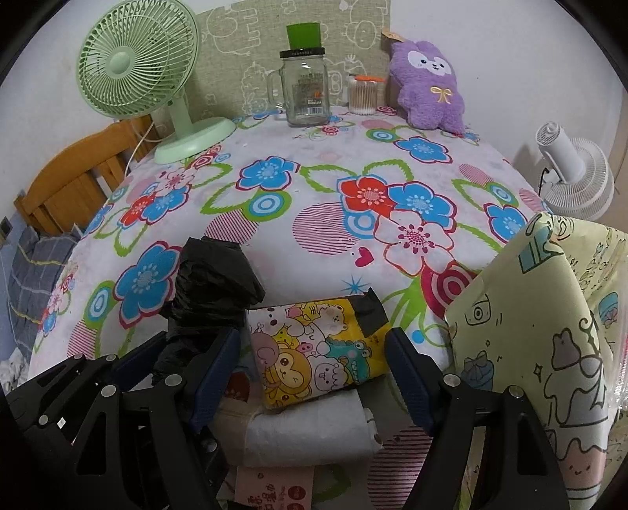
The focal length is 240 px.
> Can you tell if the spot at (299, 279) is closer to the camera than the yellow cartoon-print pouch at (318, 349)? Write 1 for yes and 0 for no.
0
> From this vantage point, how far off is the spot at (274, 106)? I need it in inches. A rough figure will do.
17 in or so.
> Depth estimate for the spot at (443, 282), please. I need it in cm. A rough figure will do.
Roughly 16 cm from the viewpoint.
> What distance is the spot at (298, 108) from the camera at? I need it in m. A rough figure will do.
About 0.32 m from the camera.
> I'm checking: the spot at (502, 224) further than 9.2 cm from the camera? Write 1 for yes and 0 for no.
1
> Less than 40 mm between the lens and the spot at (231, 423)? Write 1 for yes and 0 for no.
0
